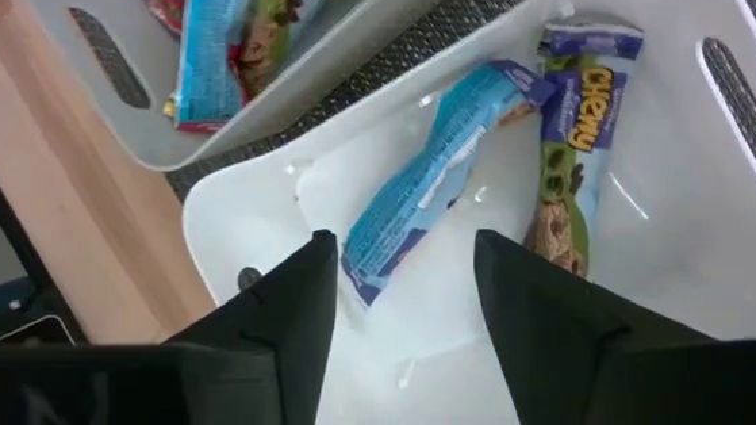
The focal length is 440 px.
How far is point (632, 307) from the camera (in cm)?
6.8
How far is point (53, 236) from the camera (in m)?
0.312
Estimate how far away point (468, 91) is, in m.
0.183
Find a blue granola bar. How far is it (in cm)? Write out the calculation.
Location: (445, 169)
Opposite edges: (345, 271), (521, 65)
Size in the image = √((521 - 345)² + (271 - 65)²) = 271 px
Actual size ≈ 12.5 cm
Distance = focal length × actual size / size in the image = 440 × 12.5 / 271 = 20.3 cm
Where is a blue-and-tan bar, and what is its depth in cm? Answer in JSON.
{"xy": [419, 190], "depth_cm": 19.2}
